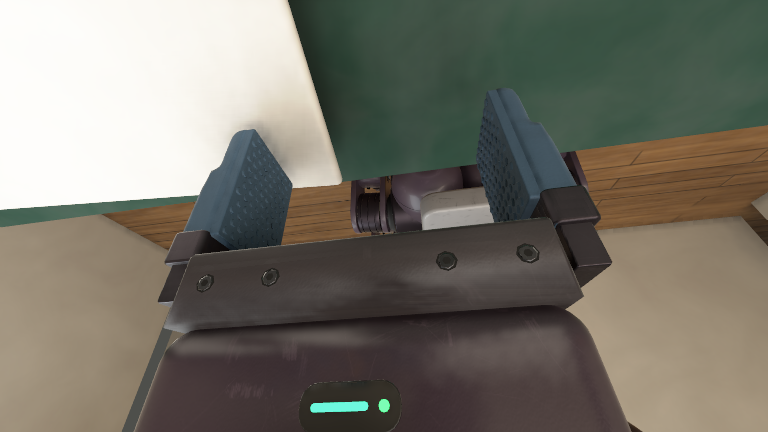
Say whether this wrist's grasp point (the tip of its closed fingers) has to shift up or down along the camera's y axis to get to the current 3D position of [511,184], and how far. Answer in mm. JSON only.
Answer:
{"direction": "down", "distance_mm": 22}

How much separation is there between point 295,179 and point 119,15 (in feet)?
0.291

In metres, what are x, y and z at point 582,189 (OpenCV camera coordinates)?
(0.053, -0.007, 0.074)

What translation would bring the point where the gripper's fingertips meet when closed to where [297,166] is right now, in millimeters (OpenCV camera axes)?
(-42, 6, 22)

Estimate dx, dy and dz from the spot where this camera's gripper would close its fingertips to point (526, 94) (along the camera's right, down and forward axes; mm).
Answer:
(82, -33, 22)

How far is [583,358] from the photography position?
4.9cm

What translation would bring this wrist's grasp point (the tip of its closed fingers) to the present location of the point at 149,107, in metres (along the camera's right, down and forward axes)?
(-0.095, -0.013, -0.010)

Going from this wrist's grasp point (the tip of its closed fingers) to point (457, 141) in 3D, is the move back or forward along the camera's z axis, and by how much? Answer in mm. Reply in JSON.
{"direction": "forward", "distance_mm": 49}

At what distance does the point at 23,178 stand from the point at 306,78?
175 mm

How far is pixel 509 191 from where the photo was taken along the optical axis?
9.1 cm

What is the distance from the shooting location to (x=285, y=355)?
5.7 cm

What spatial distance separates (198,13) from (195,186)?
0.099 meters

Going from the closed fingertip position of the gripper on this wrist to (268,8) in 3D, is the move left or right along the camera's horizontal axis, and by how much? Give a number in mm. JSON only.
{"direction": "left", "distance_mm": 33}

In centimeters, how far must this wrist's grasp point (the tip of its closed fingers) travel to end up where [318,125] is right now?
2.7

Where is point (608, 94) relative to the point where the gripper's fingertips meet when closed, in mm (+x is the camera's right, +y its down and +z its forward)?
(127, -34, 24)

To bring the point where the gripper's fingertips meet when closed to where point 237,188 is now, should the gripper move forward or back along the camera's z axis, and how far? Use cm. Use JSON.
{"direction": "back", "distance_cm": 2.7}

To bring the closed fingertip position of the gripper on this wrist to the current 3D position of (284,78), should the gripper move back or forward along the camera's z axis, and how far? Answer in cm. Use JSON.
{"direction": "back", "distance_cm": 1.8}

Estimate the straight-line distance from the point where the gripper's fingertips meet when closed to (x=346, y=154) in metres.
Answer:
0.059

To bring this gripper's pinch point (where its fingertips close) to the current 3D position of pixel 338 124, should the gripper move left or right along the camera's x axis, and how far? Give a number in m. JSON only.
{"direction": "left", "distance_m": 0.022}

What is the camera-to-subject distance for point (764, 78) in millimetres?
146
